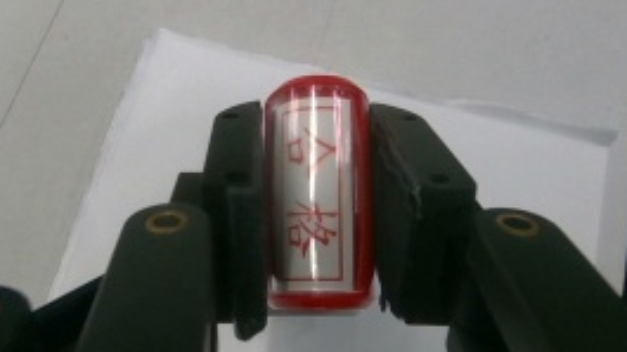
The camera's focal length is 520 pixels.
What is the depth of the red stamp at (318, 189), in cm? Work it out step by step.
Real span ≈ 4.7 cm
Edge pixels: (318, 76), (318, 310)
Apparent span = 310 - 76 = 234 px
Distance = focal length * real span / apparent span = 520 * 4.7 / 234 = 10.4 cm
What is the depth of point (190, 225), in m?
0.079
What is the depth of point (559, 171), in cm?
16.1
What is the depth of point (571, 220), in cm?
15.7
